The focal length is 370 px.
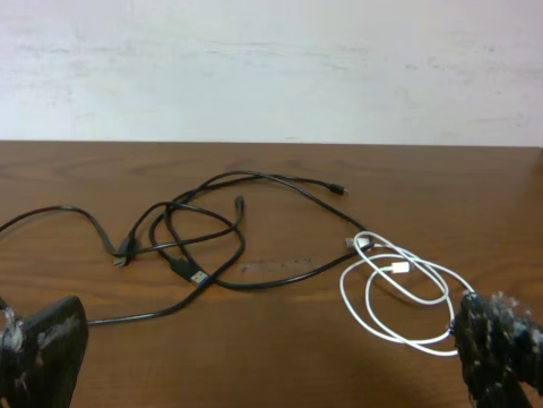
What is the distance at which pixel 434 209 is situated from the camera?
1.491ft

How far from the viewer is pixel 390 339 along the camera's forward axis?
29.0cm

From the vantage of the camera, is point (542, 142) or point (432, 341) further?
point (542, 142)

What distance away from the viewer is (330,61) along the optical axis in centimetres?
55.3

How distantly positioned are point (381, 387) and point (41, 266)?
1.036ft

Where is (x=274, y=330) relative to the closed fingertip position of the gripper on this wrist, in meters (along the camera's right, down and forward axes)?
(0.004, 0.066, 0.198)

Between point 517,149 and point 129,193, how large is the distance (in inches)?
24.68

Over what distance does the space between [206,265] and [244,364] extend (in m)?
0.114

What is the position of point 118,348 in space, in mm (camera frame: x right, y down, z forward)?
(-116, 109, 273)

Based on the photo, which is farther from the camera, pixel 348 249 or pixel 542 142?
pixel 542 142

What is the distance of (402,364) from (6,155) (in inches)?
23.38

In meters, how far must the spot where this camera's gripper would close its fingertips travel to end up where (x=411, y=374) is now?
0.217

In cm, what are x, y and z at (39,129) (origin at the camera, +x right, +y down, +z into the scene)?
(-37.8, -12.0, 58.3)

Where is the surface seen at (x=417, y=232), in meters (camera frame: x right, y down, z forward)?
(0.163, 0.032, 0.412)

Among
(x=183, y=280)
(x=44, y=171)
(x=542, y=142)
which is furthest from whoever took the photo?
(x=542, y=142)

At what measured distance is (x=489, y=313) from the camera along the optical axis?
83 millimetres

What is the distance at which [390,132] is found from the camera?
61.9 cm

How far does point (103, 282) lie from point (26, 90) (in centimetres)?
39.8

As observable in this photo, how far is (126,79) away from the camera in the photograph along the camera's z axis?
550mm

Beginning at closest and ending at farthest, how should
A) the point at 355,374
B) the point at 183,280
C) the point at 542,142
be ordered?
1. the point at 355,374
2. the point at 183,280
3. the point at 542,142

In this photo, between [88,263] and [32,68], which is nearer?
[88,263]

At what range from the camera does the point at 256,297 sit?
0.322 meters

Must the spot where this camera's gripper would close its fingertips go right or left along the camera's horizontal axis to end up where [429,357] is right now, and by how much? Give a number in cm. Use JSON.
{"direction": "right", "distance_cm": 12.1}

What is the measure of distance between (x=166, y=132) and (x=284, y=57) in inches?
8.73

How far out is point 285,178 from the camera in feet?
1.663

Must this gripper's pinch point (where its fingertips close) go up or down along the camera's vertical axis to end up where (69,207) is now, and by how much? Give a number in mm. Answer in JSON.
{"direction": "up", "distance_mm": 30}

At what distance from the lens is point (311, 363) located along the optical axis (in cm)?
27.0
